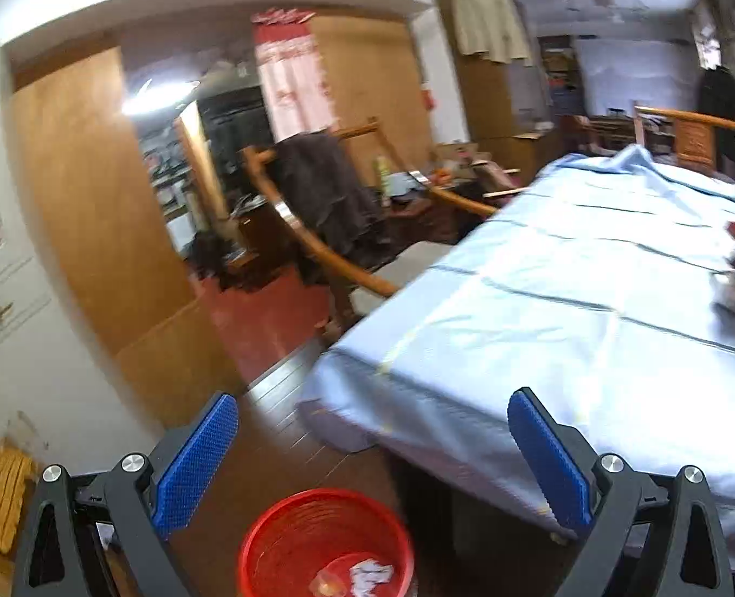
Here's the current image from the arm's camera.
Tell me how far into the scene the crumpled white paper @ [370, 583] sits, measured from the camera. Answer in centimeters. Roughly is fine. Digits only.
35

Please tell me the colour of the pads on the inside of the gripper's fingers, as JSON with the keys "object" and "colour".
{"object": "gripper finger pads", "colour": "blue"}

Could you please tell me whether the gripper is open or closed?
The gripper is open.

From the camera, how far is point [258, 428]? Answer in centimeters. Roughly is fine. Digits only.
129

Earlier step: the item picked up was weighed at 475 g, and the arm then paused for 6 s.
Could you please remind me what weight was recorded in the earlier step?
The recorded weight was 475 g.

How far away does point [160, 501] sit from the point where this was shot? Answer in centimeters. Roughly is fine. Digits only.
6

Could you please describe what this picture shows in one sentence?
A gripper is held in a cluttered home, with a cloth-covered table, a wooden chair with a dark garment over it, and a red bin with some rubbish inside on the floor.

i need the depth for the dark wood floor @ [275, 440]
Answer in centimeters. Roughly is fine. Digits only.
121

